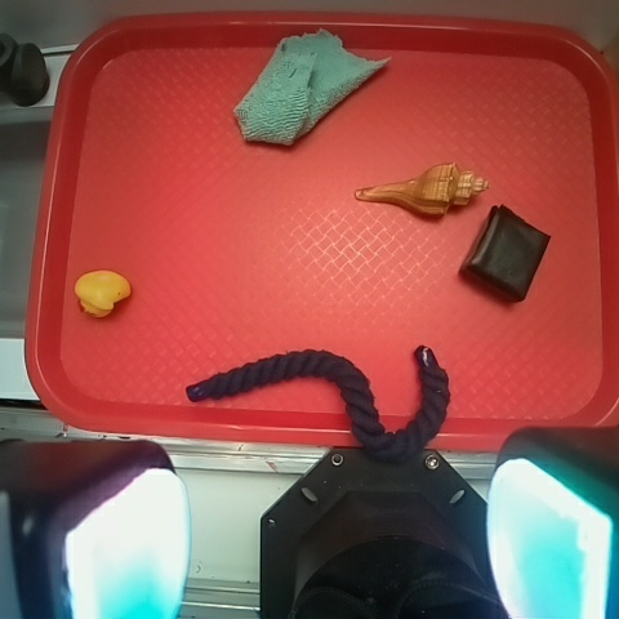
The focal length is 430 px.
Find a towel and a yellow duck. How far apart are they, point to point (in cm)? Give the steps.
Towel: at (297, 84), depth ≈ 30.2 cm
Yellow duck: at (101, 292), depth ≈ 28.3 cm
Gap in the image plane ≈ 20.0 cm
Depth gap = 30.2 - 28.3 = 1.9 cm
Straight-line distance = √(gap in the image plane² + depth gap²) = √(20.0² + 1.9²) = 20.1 cm
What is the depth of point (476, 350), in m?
0.290
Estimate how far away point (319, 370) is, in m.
0.282
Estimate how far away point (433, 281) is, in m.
0.295
